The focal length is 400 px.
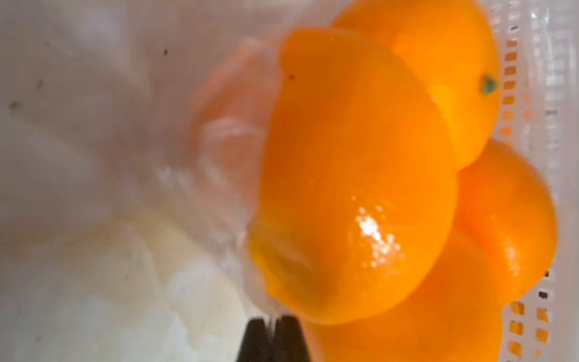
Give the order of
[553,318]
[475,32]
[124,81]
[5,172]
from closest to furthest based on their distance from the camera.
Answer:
[5,172] < [124,81] < [475,32] < [553,318]

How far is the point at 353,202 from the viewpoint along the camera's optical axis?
0.10 metres

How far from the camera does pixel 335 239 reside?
103 millimetres

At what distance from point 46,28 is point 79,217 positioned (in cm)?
4.5

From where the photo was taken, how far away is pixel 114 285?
11.5 centimetres

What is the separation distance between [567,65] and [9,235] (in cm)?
31.0

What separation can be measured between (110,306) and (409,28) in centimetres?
12.4

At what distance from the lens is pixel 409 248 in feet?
0.36

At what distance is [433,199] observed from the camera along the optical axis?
110 millimetres

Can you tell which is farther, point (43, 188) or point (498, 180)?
point (498, 180)

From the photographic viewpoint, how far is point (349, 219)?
0.10 meters

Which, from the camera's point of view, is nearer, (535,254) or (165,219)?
(165,219)

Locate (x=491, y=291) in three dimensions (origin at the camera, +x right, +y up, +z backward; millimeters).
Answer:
(70, -35, -152)

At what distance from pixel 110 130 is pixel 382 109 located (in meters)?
0.07

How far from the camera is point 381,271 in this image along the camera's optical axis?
0.11m

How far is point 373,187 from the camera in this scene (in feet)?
0.33

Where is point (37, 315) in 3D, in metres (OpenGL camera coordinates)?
(-0.061, -0.030, -0.099)

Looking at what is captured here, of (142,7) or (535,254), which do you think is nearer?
(142,7)

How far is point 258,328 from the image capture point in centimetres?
9.3

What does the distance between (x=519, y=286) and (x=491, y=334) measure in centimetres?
4.2

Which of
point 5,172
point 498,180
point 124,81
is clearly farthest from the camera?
point 498,180

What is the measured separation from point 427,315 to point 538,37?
0.779 ft

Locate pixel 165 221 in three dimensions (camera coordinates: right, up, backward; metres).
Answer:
(-0.039, -0.011, -0.126)
